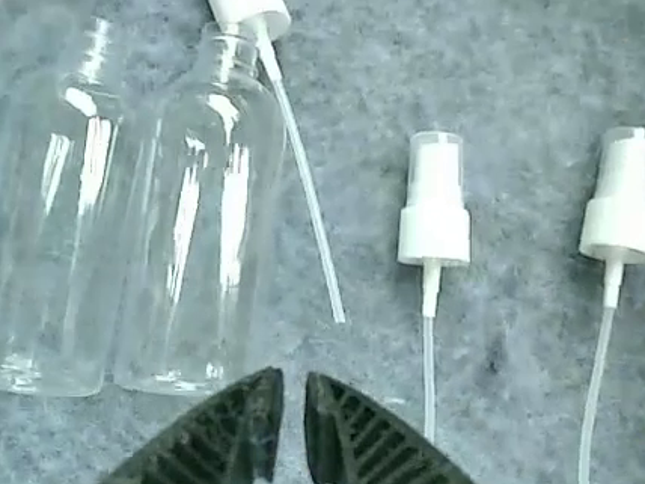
* **estimated depth of the spot at (36,222):** 227 millimetres
* **the spot at (177,128) camera distance:** 233 millimetres
* **the spot at (379,23) camera depth:** 239 millimetres
* **estimated depth of the spot at (632,125):** 234 millimetres
* **the spot at (413,145) depth (from camera):** 224 millimetres
